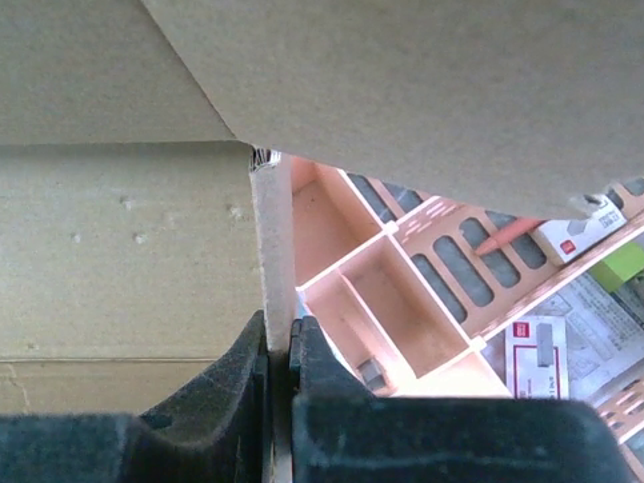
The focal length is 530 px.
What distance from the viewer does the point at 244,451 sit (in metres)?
0.07

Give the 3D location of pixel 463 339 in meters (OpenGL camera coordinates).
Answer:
(0.077, -0.054, -0.286)

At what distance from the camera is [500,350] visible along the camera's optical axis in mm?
347

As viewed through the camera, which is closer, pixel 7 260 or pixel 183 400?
pixel 183 400

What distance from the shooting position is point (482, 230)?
1.273 ft

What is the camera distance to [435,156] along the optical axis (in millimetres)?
77

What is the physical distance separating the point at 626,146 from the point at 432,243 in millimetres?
323

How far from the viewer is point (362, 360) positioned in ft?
1.16

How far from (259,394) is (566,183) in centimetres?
6.0

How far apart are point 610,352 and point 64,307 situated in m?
0.33

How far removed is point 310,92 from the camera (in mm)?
74

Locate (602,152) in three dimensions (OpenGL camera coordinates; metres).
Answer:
(0.035, 0.011, -0.066)

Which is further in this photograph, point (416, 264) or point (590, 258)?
point (416, 264)

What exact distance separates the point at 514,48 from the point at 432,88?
0.01m

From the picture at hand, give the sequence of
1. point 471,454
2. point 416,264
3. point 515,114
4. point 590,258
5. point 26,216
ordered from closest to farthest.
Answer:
1. point 471,454
2. point 515,114
3. point 26,216
4. point 590,258
5. point 416,264

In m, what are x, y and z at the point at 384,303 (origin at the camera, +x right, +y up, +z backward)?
(0.044, -0.044, -0.367)

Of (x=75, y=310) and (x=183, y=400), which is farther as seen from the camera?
(x=75, y=310)

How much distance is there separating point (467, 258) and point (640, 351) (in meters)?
0.13

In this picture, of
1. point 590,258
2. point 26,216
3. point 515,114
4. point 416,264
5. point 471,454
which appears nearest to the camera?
point 471,454

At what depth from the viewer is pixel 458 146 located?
7.4 cm

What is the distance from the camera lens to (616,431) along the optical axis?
0.28 metres

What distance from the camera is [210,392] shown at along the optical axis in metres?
0.08
